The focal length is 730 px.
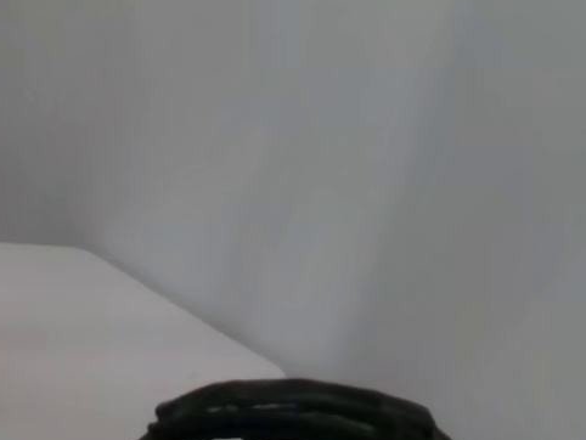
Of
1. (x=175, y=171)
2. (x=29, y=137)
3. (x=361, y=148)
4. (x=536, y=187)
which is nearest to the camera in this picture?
(x=536, y=187)

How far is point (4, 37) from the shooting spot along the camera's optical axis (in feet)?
3.881

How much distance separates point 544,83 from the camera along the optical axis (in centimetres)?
51.5

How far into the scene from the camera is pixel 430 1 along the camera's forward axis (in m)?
0.593

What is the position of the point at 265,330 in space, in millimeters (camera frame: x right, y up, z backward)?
(-26, -103, -694)

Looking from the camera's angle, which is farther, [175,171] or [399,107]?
[175,171]

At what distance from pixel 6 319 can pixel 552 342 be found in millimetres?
423

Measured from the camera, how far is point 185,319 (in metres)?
0.740

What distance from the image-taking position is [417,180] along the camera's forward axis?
58.8 centimetres

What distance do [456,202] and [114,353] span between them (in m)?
0.296

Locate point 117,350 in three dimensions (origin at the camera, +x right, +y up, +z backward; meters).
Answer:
(-0.142, -0.106, -0.605)

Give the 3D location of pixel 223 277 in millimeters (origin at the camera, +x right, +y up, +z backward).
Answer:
(-71, -59, -748)

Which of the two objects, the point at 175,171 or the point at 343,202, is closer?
the point at 343,202

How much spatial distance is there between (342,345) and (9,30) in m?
0.834

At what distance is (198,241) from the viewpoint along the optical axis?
782mm

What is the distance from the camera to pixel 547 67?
0.513 metres

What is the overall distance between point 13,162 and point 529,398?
870 mm

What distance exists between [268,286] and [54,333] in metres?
0.196

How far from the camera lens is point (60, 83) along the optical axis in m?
1.035

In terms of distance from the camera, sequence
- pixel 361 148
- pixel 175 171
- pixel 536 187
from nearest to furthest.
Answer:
pixel 536 187 → pixel 361 148 → pixel 175 171

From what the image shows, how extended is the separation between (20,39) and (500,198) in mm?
872

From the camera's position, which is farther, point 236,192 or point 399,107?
point 236,192

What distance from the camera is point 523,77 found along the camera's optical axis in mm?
526
